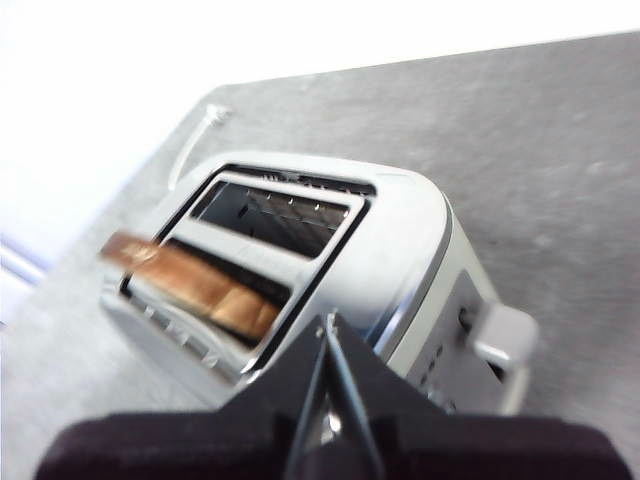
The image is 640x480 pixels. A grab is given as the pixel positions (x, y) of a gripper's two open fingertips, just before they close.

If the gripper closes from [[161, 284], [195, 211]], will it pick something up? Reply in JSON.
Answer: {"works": false, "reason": "finger_hits_object"}

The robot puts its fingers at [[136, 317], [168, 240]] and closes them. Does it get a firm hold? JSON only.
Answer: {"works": true}

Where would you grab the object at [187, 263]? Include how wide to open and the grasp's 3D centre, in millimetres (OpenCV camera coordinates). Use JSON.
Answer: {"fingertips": [[154, 318], [199, 250]], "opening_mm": 44, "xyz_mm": [-83, 25, 250]}

